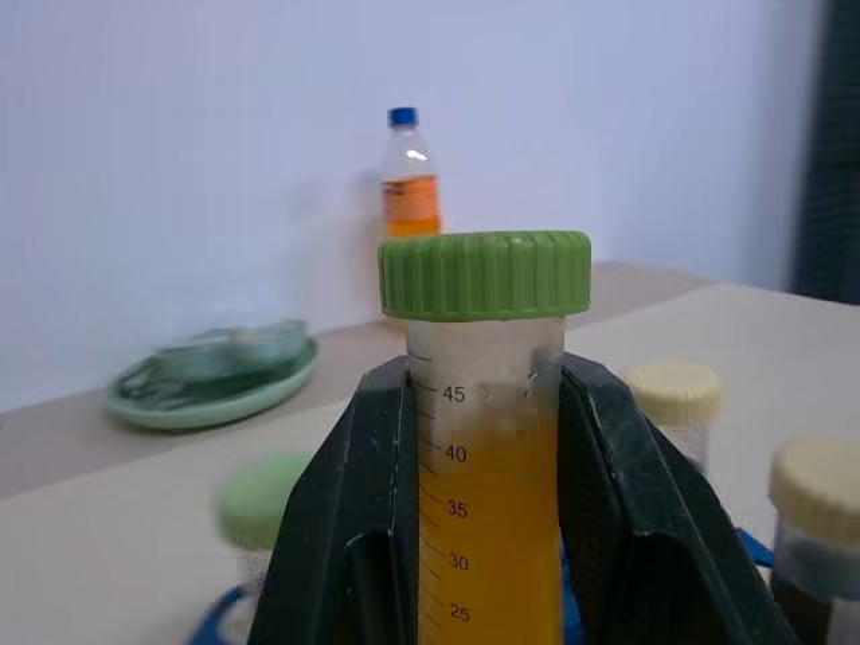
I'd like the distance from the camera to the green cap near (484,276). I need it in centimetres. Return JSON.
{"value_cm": 7.3}
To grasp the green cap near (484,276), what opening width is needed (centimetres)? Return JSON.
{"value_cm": 1.2}
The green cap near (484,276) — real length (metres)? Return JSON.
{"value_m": 0.033}
